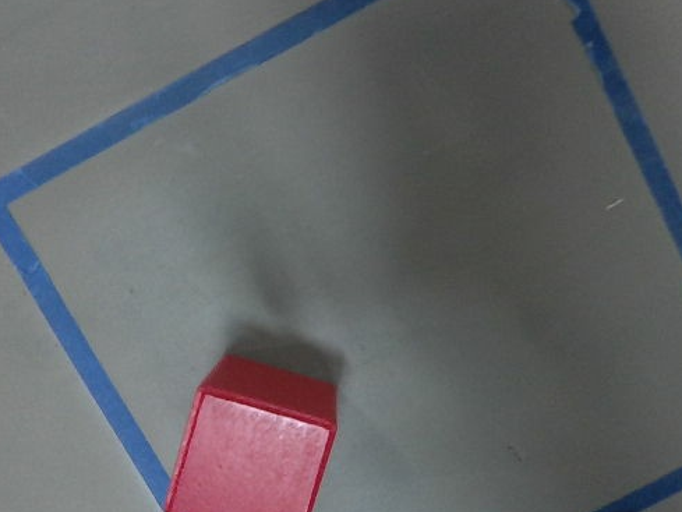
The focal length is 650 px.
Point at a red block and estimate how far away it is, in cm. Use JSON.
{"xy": [258, 435], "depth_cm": 22.0}
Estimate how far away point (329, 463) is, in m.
0.274
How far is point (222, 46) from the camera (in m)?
0.248
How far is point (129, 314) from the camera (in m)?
0.263
